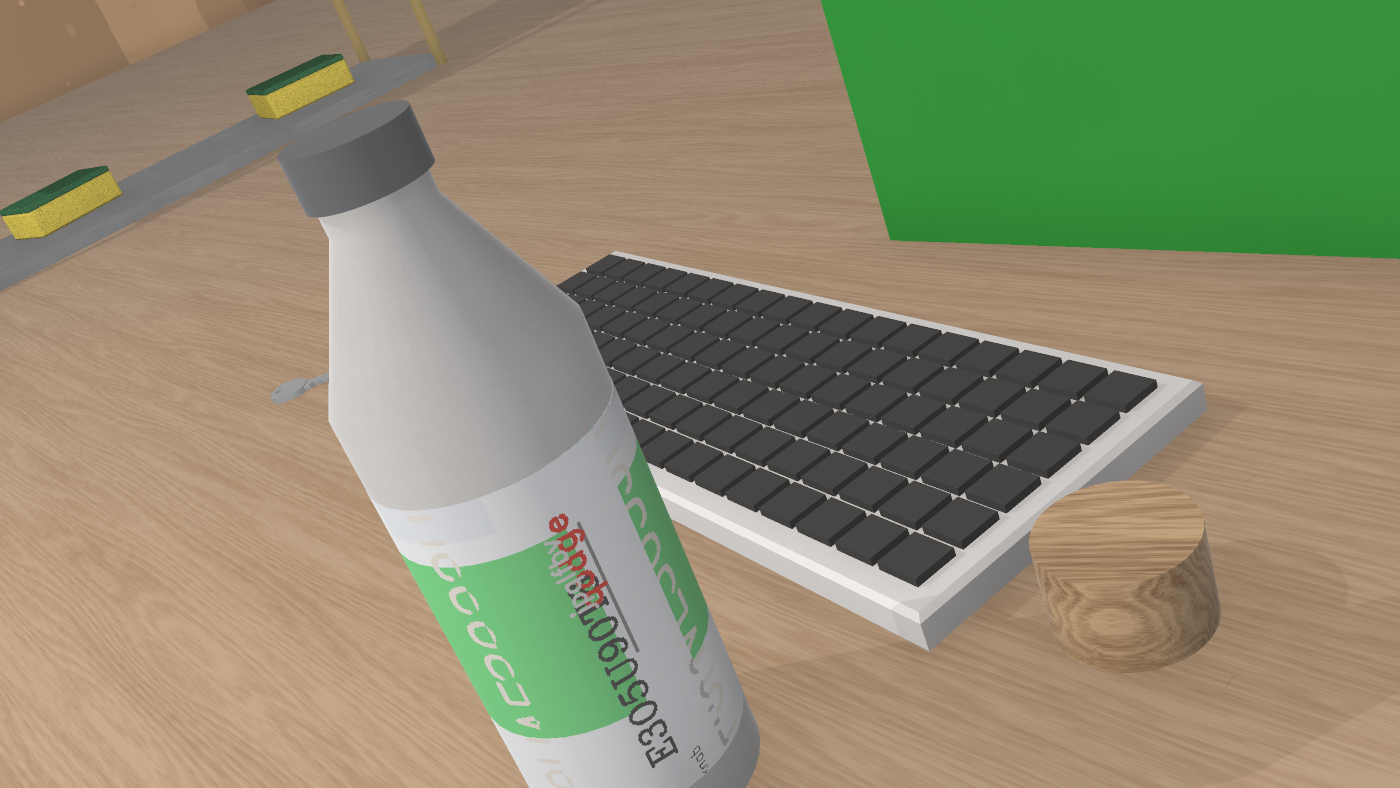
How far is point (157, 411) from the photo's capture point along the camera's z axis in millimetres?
755

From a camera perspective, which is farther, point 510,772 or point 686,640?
point 510,772

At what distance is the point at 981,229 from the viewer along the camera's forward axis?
570 millimetres

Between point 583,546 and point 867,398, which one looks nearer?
point 583,546

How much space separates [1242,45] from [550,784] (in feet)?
1.112

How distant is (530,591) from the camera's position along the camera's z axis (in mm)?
289

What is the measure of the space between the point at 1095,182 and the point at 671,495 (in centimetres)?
21.9

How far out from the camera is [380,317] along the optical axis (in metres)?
0.269

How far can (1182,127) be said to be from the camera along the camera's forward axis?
0.478 metres

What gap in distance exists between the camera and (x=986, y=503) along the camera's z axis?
0.383 meters

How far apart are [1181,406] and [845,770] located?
0.162 meters

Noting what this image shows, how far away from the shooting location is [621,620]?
11.80 inches

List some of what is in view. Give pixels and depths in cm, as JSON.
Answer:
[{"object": "key", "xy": [296, 388], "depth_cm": 70.0}, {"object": "cylinder", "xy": [1126, 576], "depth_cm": 31.5}]

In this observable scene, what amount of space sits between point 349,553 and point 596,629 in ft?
0.839

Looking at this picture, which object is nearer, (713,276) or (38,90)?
(713,276)

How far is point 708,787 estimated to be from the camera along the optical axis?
0.327 m

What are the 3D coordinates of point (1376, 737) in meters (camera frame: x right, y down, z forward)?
(0.151, 0.077, 0.286)

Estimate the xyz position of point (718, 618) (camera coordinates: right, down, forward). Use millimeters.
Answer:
(6, 71, 404)
